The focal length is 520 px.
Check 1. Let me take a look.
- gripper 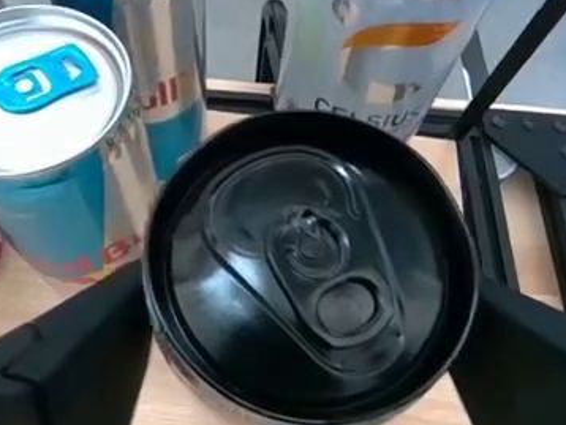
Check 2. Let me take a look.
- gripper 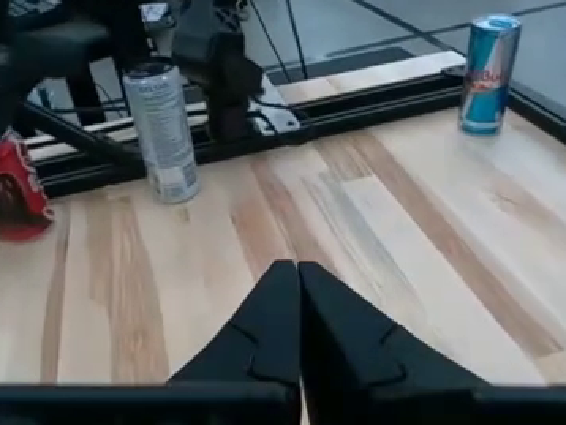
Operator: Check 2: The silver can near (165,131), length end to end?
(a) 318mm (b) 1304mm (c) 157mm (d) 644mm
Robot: (c)
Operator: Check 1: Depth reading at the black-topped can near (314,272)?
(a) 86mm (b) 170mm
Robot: (a)
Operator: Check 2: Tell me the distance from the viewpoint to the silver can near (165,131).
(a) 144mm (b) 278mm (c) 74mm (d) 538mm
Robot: (d)
